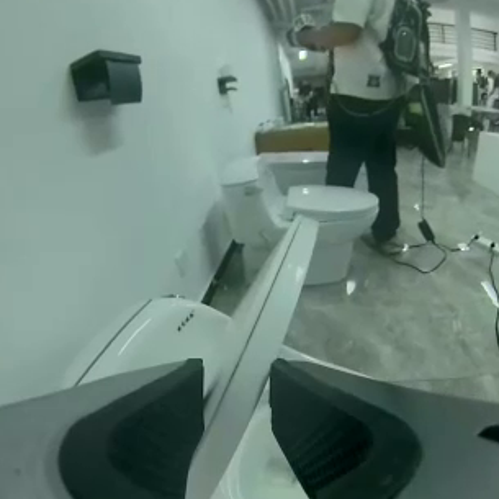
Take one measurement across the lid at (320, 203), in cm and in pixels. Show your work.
Actual size ~ 40.7 cm
Edges: (286, 201), (376, 207)
Apparent size = sqrt((376 - 286)**2 + (207 - 201)**2) = 90 px
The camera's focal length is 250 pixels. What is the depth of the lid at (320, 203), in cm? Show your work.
Depth = focal length * actual size / apparent size = 250 * 40.7 / 90 = 113.1 cm
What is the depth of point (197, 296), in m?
1.145
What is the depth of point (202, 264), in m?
1.202
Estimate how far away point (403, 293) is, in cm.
108.5
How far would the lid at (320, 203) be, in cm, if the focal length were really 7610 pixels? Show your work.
Depth = focal length * actual size / apparent size = 7610 * 40.7 / 90 = 3441.4 cm
